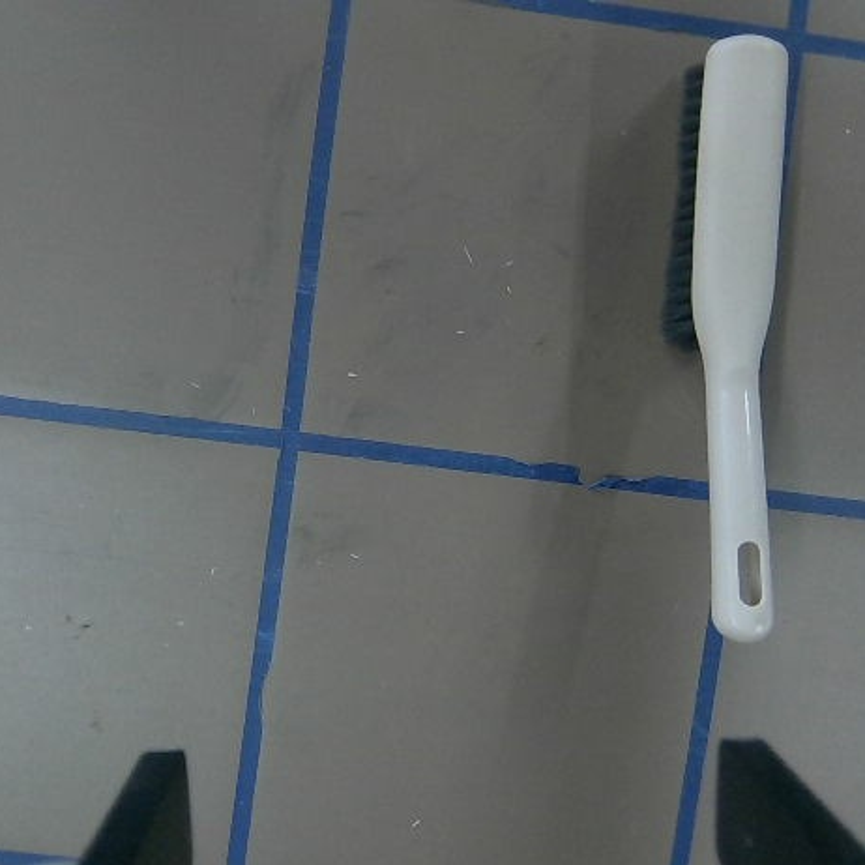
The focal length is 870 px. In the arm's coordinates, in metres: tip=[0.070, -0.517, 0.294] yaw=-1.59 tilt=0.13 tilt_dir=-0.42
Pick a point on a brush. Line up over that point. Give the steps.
Brush: pixel (734, 113)
Where the gripper would land: (383, 569)
Gap right in the picture ≈ 0.164 m
Gap up in the picture ≈ 0.212 m
Picture right, in the arm's axes = (cos(yaw), sin(yaw)) = (cos(-1.59), sin(-1.59)) = (-0.019, -1.000)
Picture up, in the arm's axes = (-sin(yaw), cos(yaw)) = (1.000, -0.019)
Move = gap right · picture right + gap up · picture up = 0.164 · (-0.019, -1.000) + 0.212 · (1.000, -0.019) = (0.209, -0.168) m
New position = tip + move = (0.070, -0.517) + (0.209, -0.168) = (0.279, -0.685) m
Distance to move = √(0.209² + (-0.168)²) = 0.268 m
Already lined up (within 0.02 m)? 0.268 ≥ 0.02, so no
